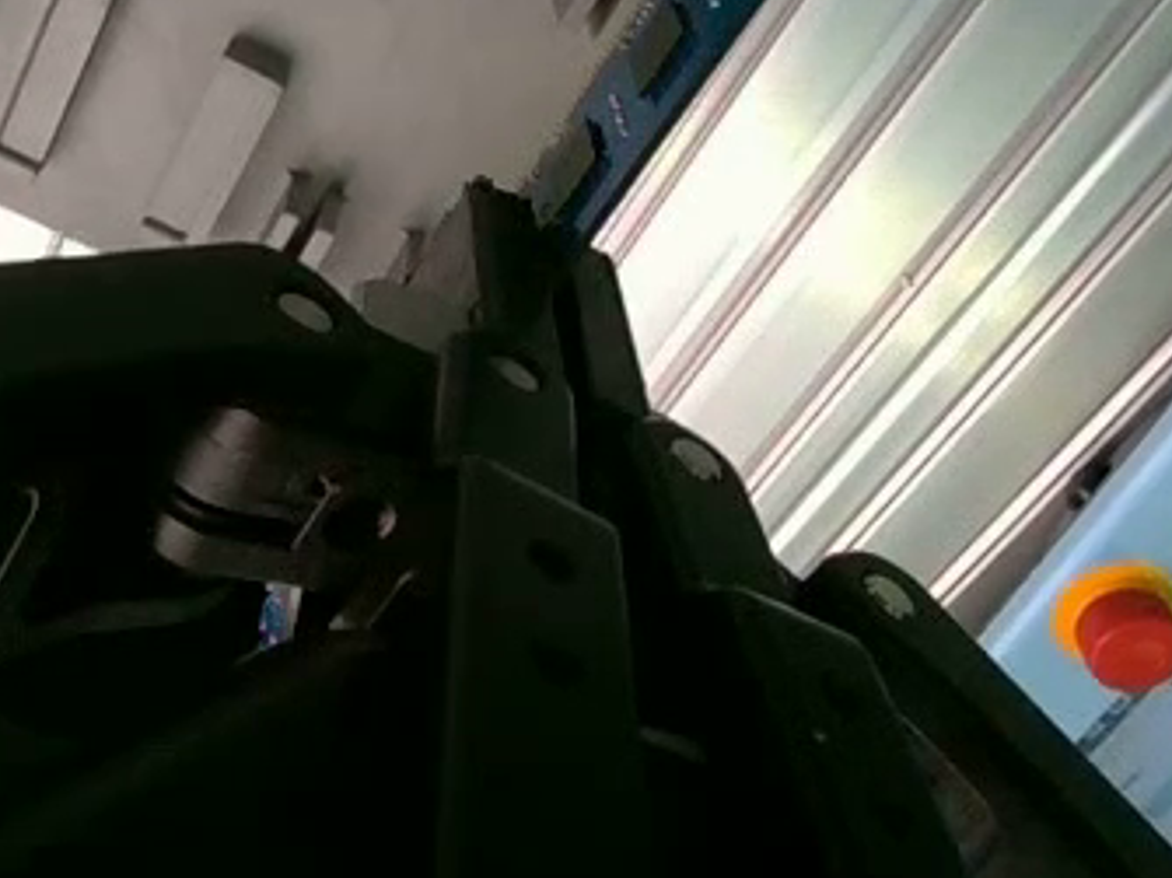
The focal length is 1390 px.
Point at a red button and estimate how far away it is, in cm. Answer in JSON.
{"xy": [1131, 634], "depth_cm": 38.9}
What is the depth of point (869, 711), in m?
0.094
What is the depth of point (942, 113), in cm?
36.6
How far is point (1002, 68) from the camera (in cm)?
35.9
